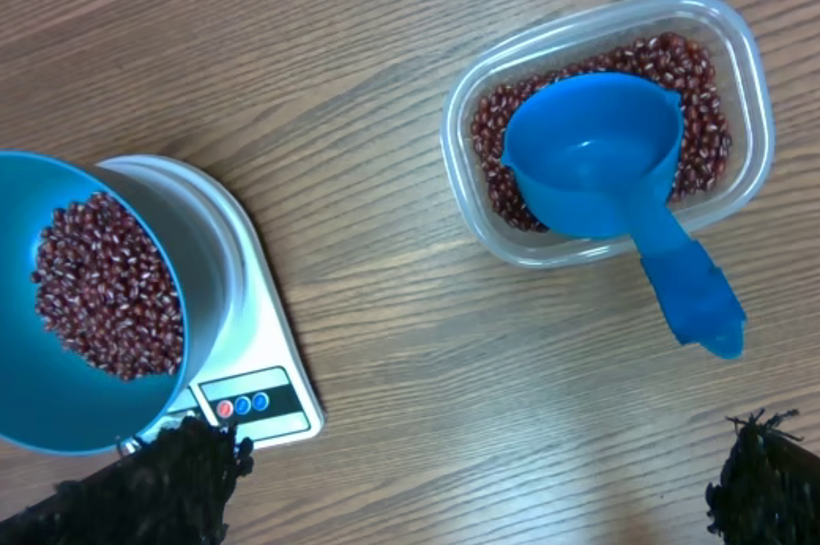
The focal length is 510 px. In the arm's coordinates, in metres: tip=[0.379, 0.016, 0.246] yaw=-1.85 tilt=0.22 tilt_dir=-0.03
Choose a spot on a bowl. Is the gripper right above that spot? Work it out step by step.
Bowl: pixel (67, 408)
Where the gripper would land: (505, 258)
Offset right in the picture: about -0.266 m
Offset up in the picture: about -0.098 m
Picture right, in the arm's axes = (cos(yaw), sin(yaw)) = (cos(-1.85), sin(-1.85)) = (-0.276, -0.961)
Picture up, in the arm's axes = (-sin(yaw), cos(yaw)) = (0.961, -0.276)
Move = offset right * picture right + offset up * picture up = -0.266 * (-0.276, -0.961) + (-0.098) * (0.961, -0.276) = (-0.021, 0.283) m
Target = tip + move = (0.379, 0.016) + (-0.021, 0.283) = (0.358, 0.299) m
Distance to move = sqrt((-0.021)^2 + 0.283^2) = 0.284 m
Lined up (within 0.02 m)? 0.284 >= 0.02, so no
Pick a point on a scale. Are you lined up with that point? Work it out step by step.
Scale: pixel (248, 391)
Where the gripper would land: (505, 258)
Offset right in the picture: about -0.182 m
Offset up in the picture: about -0.110 m
Picture right, in the arm's axes = (cos(yaw), sin(yaw)) = (cos(-1.85), sin(-1.85)) = (-0.276, -0.961)
Picture up, in the arm's axes = (-sin(yaw), cos(yaw)) = (0.961, -0.276)
Move = offset right * picture right + offset up * picture up = -0.182 * (-0.276, -0.961) + (-0.110) * (0.961, -0.276) = (-0.055, 0.205) m
Target = tip + move = (0.379, 0.016) + (-0.055, 0.205) = (0.324, 0.221) m
Distance to move = sqrt((-0.055)^2 + 0.205^2) = 0.212 m
Lined up (within 0.02 m)? 0.212 >= 0.02, so no
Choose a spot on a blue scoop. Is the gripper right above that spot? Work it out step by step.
Blue scoop: pixel (592, 139)
Where the gripper would land: (505, 258)
Offset right in the picture: about 0.049 m
Offset up in the picture: about 0.063 m
Picture right, in the arm's axes = (cos(yaw), sin(yaw)) = (cos(-1.85), sin(-1.85)) = (-0.276, -0.961)
Picture up, in the arm's axes = (-sin(yaw), cos(yaw)) = (0.961, -0.276)
Move = offset right * picture right + offset up * picture up = 0.049 * (-0.276, -0.961) + 0.063 * (0.961, -0.276) = (0.047, -0.064) m
Target = tip + move = (0.379, 0.016) + (0.047, -0.064) = (0.426, -0.048) m
Distance to move = sqrt(0.047^2 + (-0.064)^2) = 0.079 m
Lined up (within 0.02 m)? 0.079 >= 0.02, so no
